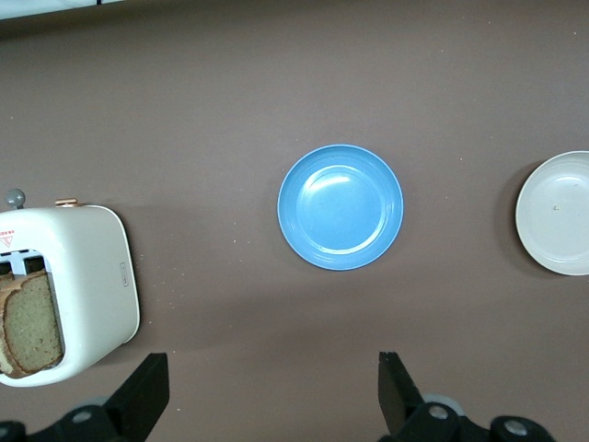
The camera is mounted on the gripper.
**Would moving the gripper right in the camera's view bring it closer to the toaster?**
No.

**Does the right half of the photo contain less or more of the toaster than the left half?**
Less.

